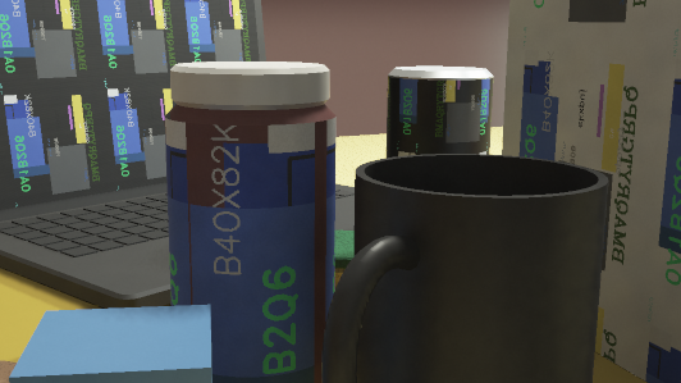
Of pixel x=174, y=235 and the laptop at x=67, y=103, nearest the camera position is pixel x=174, y=235.
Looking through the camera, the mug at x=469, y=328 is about 9.9 inches away.
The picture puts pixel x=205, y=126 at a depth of 12.1 inches.
